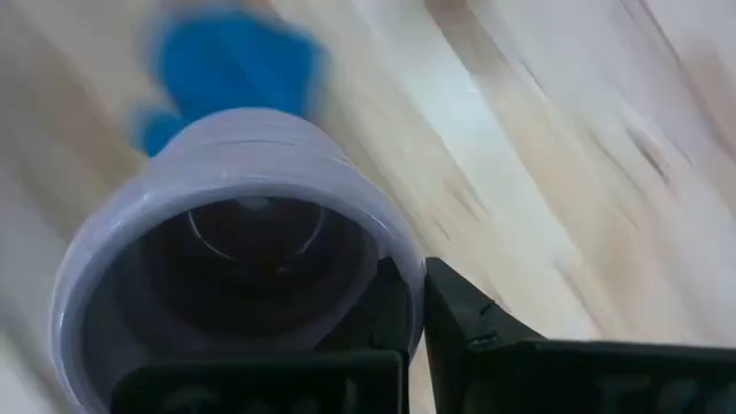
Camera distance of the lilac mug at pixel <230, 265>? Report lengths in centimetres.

14.9 centimetres

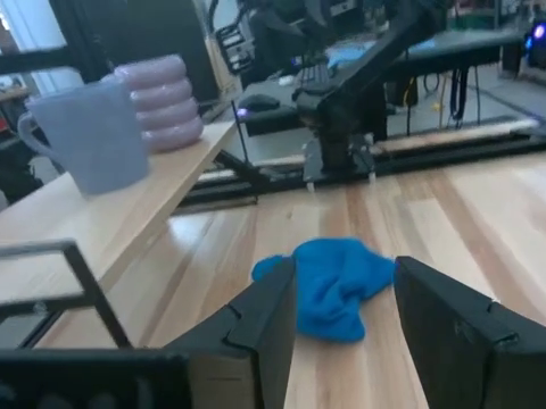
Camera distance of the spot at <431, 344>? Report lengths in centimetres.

7.7 centimetres

